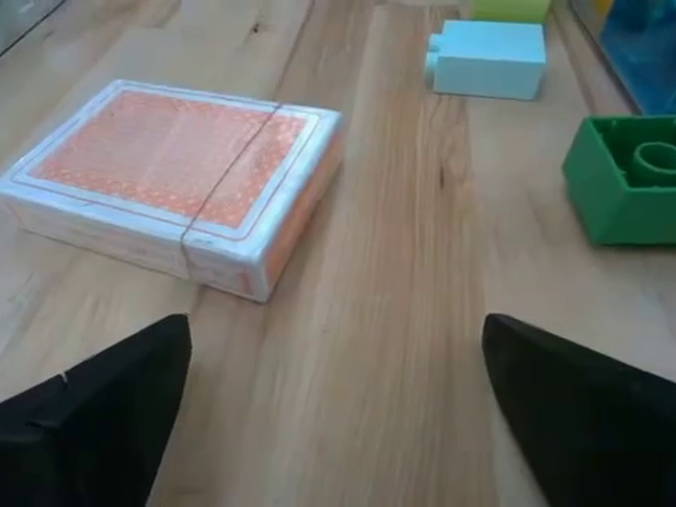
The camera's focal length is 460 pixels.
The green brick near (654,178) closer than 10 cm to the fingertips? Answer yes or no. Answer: Yes
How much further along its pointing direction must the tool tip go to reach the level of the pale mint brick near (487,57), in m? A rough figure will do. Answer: Roughly 0.07 m
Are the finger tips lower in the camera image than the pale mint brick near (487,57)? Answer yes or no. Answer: Yes
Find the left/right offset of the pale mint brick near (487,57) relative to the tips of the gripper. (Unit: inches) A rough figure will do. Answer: 2 in to the right
